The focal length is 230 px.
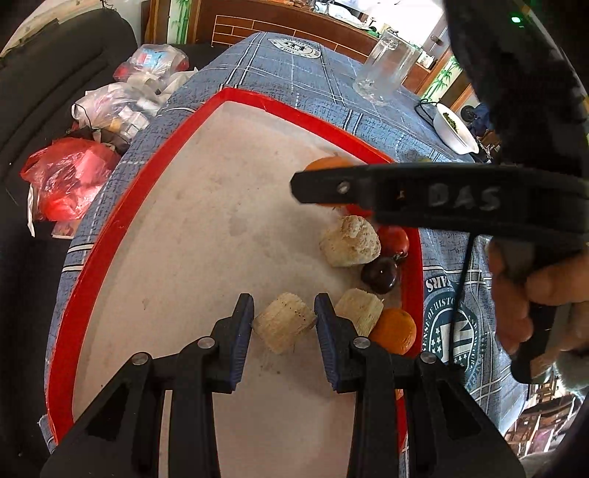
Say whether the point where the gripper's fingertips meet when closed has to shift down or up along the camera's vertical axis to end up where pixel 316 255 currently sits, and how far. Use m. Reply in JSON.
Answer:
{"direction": "up", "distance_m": 0.025}

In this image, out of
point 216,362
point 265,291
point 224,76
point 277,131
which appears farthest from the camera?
point 224,76

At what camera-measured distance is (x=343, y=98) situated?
12.16 inches

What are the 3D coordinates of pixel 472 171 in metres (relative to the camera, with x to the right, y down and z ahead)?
(0.044, -0.016, 0.037)

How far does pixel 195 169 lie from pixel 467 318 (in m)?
0.304

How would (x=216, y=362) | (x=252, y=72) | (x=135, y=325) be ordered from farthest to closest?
(x=252, y=72) → (x=135, y=325) → (x=216, y=362)

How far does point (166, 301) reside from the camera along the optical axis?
113 mm

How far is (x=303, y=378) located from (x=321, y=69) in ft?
1.579

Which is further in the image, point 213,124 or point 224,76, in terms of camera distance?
point 224,76

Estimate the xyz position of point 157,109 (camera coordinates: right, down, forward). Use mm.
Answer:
(-350, -370, 484)

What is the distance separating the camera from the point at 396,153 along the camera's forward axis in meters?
0.274

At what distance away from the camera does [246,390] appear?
10.6 centimetres

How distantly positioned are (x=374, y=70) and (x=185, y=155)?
0.361m

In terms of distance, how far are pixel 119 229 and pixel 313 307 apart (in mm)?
126

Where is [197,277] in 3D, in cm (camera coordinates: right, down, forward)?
(-5.0, 2.1, 12.6)

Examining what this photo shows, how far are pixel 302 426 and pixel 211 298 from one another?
0.322 feet

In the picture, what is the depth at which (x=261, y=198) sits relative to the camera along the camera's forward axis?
0.164 meters

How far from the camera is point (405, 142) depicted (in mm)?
272

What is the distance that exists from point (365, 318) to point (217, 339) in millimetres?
85

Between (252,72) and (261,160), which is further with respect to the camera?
(252,72)

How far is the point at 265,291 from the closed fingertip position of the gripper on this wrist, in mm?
13

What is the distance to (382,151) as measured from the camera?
260 mm

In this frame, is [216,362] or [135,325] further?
[135,325]

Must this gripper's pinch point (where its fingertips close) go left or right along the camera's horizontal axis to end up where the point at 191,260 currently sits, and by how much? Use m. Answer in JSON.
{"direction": "left", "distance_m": 0.055}

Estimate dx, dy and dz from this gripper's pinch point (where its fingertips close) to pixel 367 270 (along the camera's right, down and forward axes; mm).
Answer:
(60, -14, 21)

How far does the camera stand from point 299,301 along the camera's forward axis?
0.368 ft

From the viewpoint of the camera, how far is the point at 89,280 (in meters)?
0.083
